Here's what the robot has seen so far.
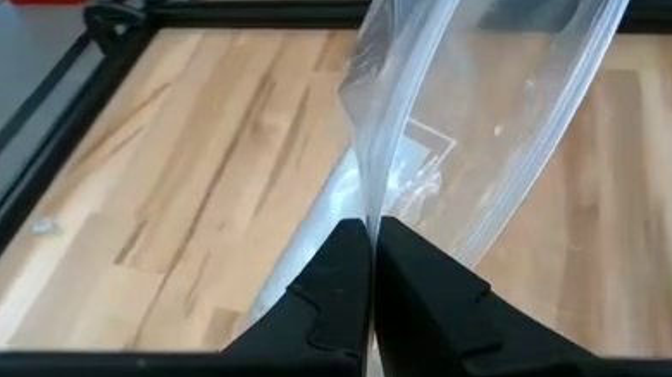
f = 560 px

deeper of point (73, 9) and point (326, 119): point (73, 9)
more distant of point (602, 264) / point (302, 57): point (302, 57)
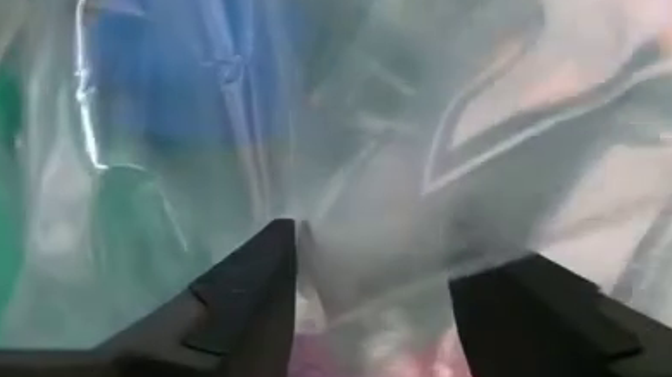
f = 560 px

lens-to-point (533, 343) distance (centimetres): 7.3
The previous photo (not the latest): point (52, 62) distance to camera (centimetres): 187.0
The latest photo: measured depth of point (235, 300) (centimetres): 7.2
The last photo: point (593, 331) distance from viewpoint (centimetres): 6.5
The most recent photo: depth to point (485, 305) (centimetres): 8.7
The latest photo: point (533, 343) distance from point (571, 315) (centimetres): 0.7
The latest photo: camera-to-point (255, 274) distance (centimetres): 8.0
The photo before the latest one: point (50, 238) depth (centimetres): 41.1
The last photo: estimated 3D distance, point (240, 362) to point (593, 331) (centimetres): 4.0
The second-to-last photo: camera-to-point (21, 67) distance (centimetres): 189.1
